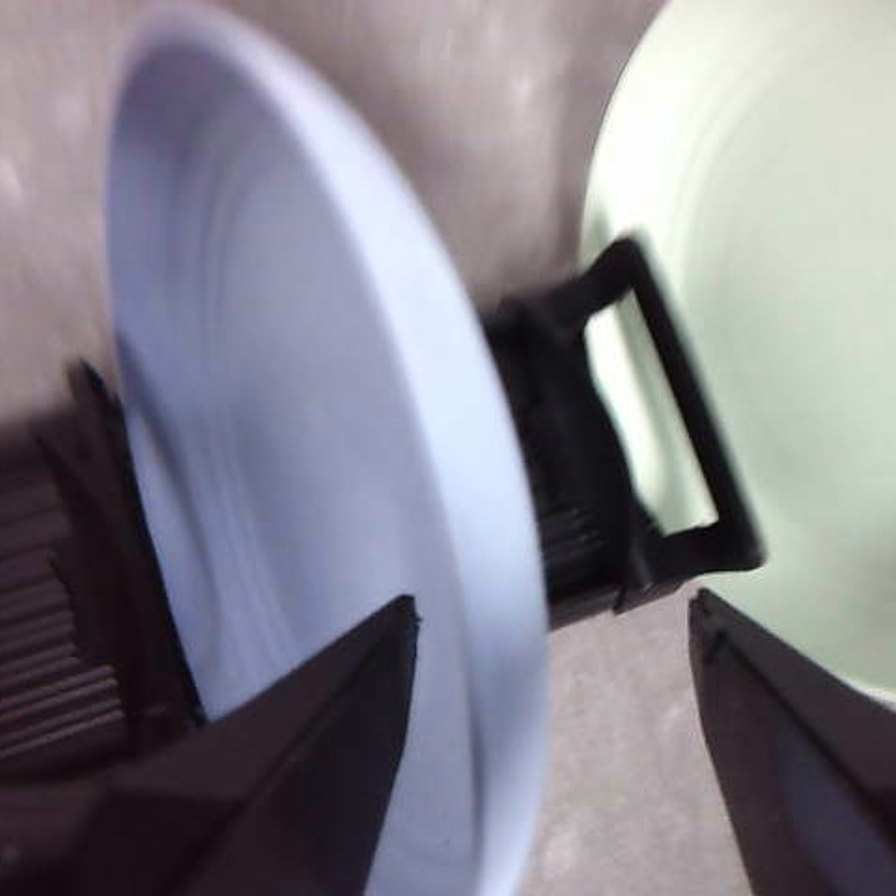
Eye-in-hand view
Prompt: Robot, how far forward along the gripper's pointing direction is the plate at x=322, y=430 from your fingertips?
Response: 3.4 in

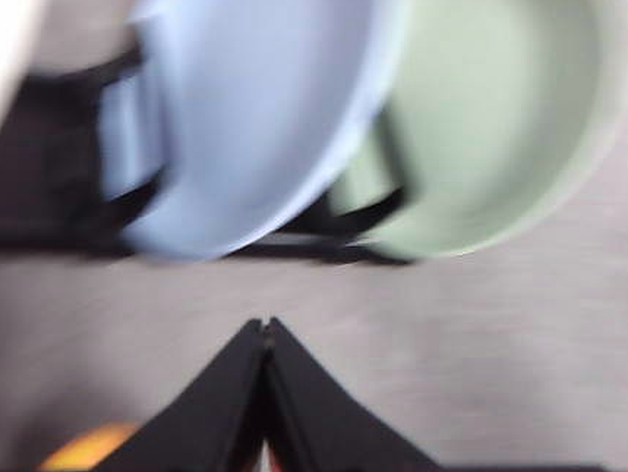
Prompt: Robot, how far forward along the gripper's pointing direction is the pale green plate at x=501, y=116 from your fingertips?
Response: 11.2 in

